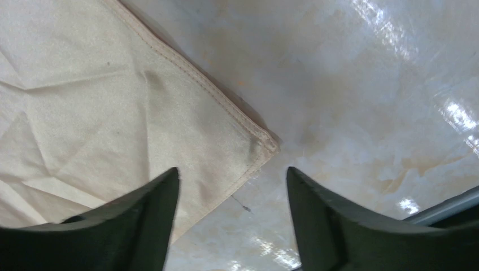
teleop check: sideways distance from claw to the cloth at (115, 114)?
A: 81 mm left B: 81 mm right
A
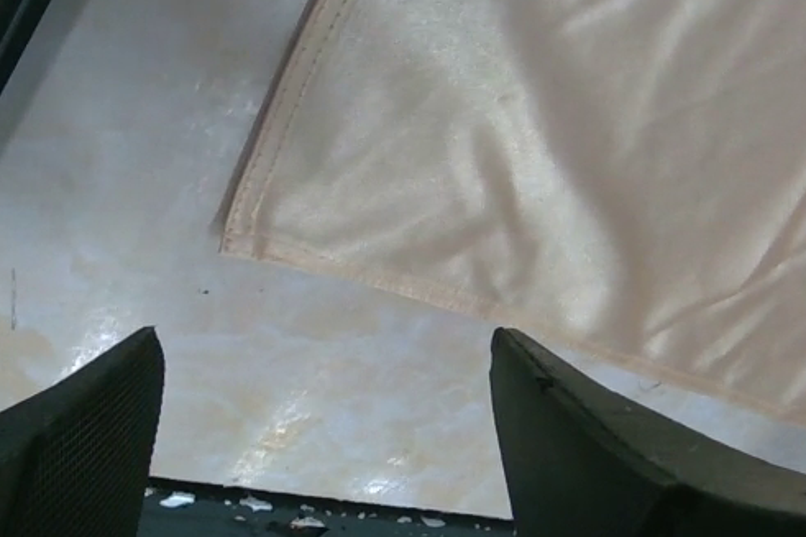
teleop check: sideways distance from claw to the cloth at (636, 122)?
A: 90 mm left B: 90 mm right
B
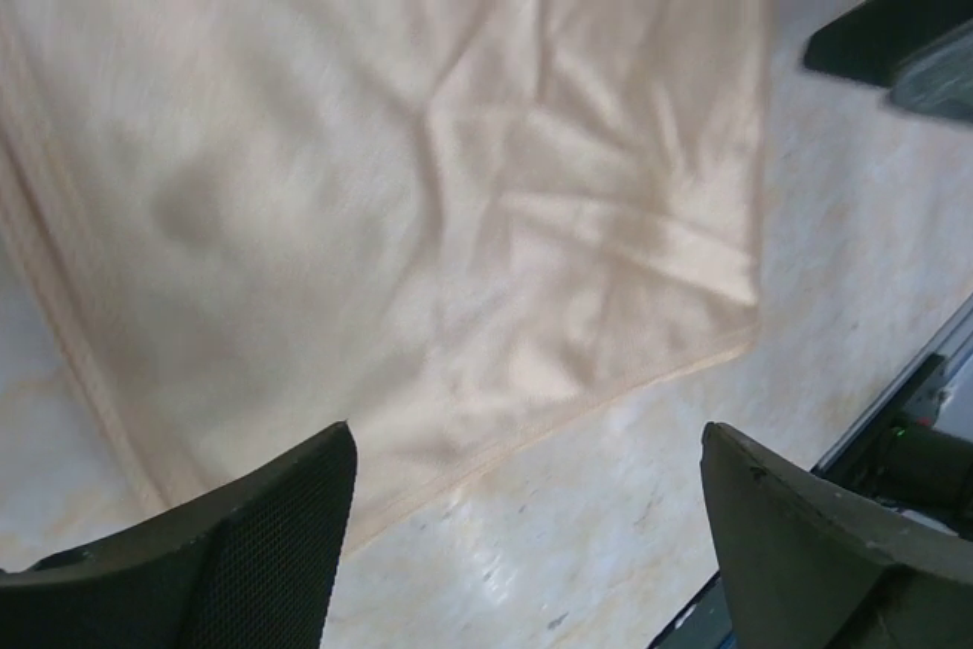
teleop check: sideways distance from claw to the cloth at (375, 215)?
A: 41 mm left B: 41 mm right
A
